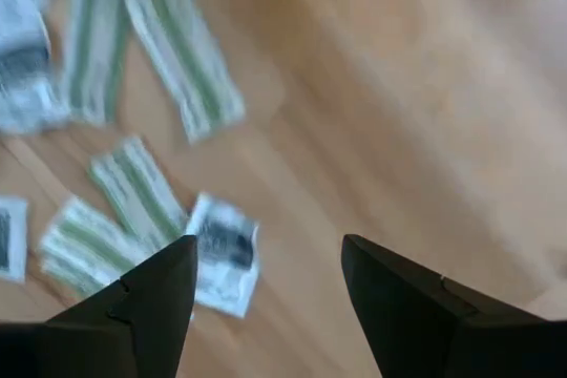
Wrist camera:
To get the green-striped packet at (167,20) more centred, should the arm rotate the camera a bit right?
no
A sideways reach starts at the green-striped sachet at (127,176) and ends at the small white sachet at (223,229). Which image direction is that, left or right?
right
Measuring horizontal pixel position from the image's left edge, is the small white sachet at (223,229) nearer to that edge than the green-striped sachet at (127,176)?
no
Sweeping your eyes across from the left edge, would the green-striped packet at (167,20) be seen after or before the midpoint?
before
